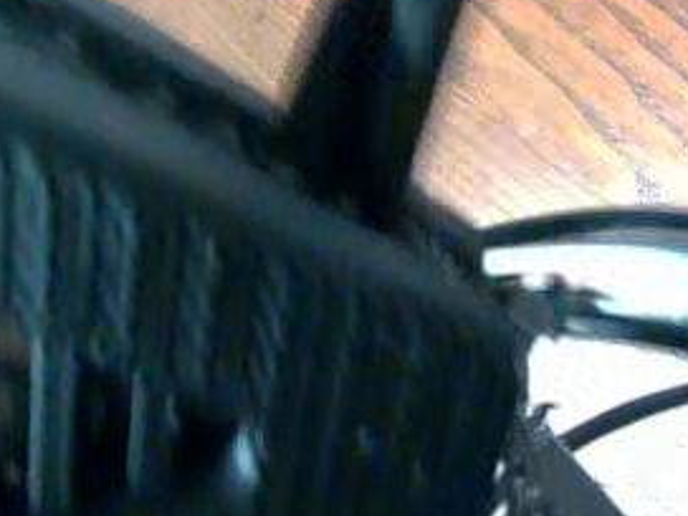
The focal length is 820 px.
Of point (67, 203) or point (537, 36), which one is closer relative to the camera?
point (67, 203)

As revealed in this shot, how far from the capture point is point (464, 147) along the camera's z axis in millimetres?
259

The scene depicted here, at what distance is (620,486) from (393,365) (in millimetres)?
213

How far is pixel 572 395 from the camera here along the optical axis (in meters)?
0.240

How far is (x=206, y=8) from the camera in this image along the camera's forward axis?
322 mm

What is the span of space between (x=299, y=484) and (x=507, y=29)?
22.9 centimetres

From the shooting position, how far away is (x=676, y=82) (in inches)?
8.75

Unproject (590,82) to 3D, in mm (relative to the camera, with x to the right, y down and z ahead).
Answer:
(73, -52, 236)

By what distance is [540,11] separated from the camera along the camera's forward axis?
0.244m

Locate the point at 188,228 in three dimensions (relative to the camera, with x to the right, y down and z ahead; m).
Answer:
(-0.007, -0.001, 0.036)

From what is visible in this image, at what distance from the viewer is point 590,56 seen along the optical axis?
0.236 m

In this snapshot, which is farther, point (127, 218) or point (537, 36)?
point (537, 36)

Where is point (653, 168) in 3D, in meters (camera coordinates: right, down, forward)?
(0.088, -0.025, 0.226)

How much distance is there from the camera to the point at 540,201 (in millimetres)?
245

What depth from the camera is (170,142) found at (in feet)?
0.122

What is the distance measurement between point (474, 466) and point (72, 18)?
0.114 feet

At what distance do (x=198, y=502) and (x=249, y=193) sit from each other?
1.7cm

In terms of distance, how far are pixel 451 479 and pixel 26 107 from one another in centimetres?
3.1

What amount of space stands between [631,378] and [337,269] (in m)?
0.211

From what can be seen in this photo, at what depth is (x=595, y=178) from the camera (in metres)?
0.236

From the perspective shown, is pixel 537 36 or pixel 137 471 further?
pixel 537 36
